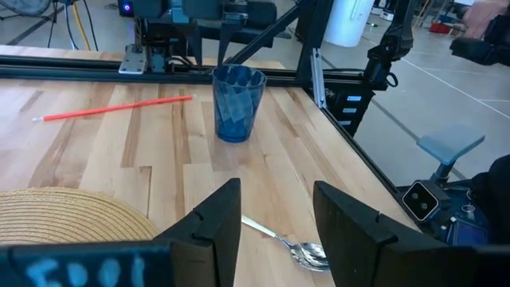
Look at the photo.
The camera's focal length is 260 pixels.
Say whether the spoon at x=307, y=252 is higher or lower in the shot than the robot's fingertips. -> lower
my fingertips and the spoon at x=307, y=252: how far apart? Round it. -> approximately 23 cm
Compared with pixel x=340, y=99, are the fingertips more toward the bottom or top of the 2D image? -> bottom
